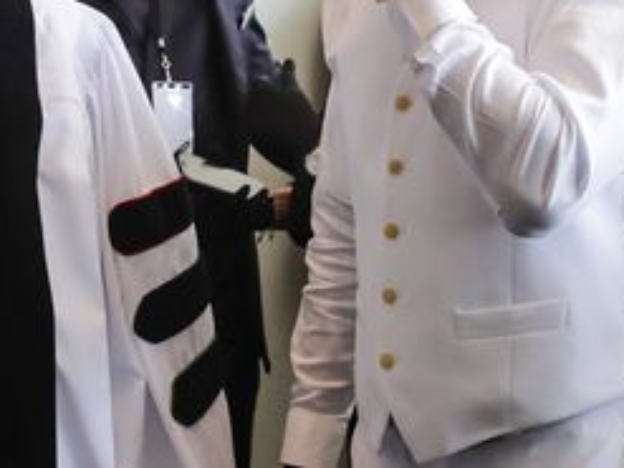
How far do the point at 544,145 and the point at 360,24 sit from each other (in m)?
0.45

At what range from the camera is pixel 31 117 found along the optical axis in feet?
7.17

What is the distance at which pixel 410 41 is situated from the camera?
6.49 ft

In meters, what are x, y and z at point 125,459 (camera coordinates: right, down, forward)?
(-0.24, 0.29, 2.27)

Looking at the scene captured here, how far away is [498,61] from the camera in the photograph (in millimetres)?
1924

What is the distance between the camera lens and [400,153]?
2165 millimetres

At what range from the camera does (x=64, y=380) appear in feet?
7.23

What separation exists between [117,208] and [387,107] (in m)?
0.36

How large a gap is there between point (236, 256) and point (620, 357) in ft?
5.13

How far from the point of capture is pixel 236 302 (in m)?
3.59

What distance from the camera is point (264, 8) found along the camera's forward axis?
4.59 meters

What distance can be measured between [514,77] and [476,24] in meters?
0.09

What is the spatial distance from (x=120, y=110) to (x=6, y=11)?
19 cm

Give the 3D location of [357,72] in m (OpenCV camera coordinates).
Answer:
(0.06, -0.21, 2.27)

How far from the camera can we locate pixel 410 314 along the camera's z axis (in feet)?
7.01

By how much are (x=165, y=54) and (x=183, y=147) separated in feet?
0.78

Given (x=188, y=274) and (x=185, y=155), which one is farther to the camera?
(x=185, y=155)

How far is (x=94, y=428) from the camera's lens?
222cm

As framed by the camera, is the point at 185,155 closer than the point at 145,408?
No

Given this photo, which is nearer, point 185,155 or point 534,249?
point 534,249

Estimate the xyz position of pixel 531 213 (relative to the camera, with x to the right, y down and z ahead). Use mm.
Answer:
(242, -22, 1941)
